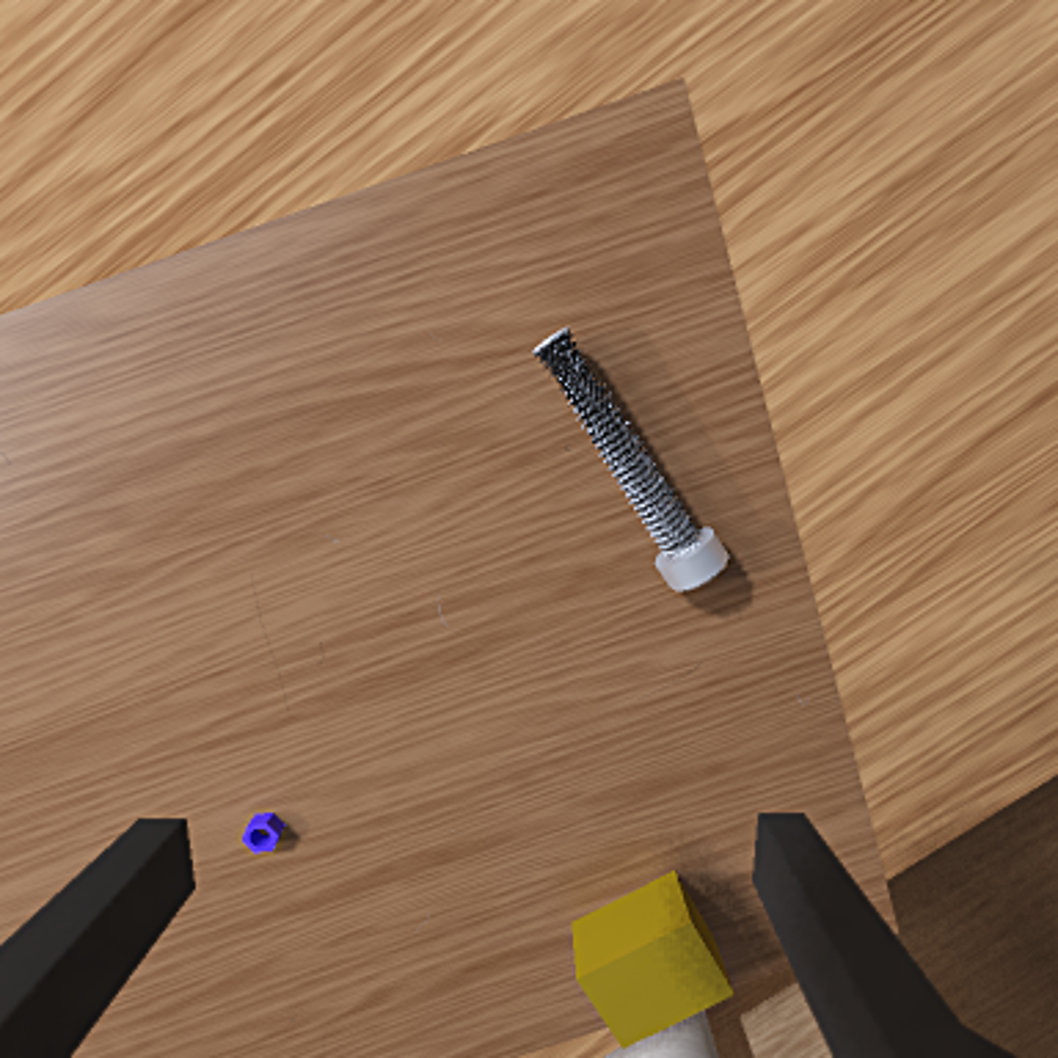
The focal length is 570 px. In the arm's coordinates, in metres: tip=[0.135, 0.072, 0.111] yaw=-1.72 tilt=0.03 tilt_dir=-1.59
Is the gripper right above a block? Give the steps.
Block: pixel (648, 960)
Going straight down, the gripper lands at: (507, 592)
Gap right in the picture ~ 0.057 m
Gap up in the picture ~ -0.147 m
Picture right, in the arm's axes = (cos(yaw), sin(yaw)) = (cos(-1.72), sin(-1.72)) = (-0.149, -0.989)
Picture up, in the arm's axes = (-sin(yaw), cos(yaw)) = (0.989, -0.149)
Move = gap right * picture right + gap up * picture up = 0.057 * (-0.149, -0.989) + (-0.147) * (0.989, -0.149) = (-0.154, -0.034) m
Target = tip + move = (0.135, 0.072) + (-0.154, -0.034) = (-0.019, 0.038) m
Distance to move = sqrt((-0.154)**2 + (-0.034)**2) = 0.158 m
Lined up (within 0.02 m)? 0.158 >= 0.02, so no
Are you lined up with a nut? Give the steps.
Nut: pixel (257, 836)
Going straight down, the gripper lands at: (507, 592)
Gap right in the picture ~ -0.106 m
Gap up in the picture ~ -0.105 m
Picture right, in the arm's axes = (cos(yaw), sin(yaw)) = (cos(-1.72), sin(-1.72)) = (-0.149, -0.989)
Picture up, in the arm's axes = (-sin(yaw), cos(yaw)) = (0.989, -0.149)
Move = gap right * picture right + gap up * picture up = -0.106 * (-0.149, -0.989) + (-0.105) * (0.989, -0.149) = (-0.088, 0.120) m
Target = tip + move = (0.135, 0.072) + (-0.088, 0.120) = (0.047, 0.192) m
Distance to move = sqrt((-0.088)**2 + 0.120**2) = 0.149 m
Lined up (within 0.02 m)? 0.149 >= 0.02, so no
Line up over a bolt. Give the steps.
Bolt: pixel (635, 469)
Going straight down, the gripper lands at: (507, 592)
Gap right in the picture ~ 0.045 m
Gap up in the picture ~ 0.050 m
Picture right, in the arm's axes = (cos(yaw), sin(yaw)) = (cos(-1.72), sin(-1.72)) = (-0.149, -0.989)
Picture up, in the arm's axes = (-sin(yaw), cos(yaw)) = (0.989, -0.149)
Move = gap right * picture right + gap up * picture up = 0.045 * (-0.149, -0.989) + 0.050 * (0.989, -0.149) = (0.043, -0.052) m
Target = tip + move = (0.135, 0.072) + (0.043, -0.052) = (0.178, 0.020) m
Distance to move = sqrt(0.043**2 + (-0.052)**2) = 0.067 m
Lined up before moving (within 0.02 m)? 0.067 >= 0.02, so no
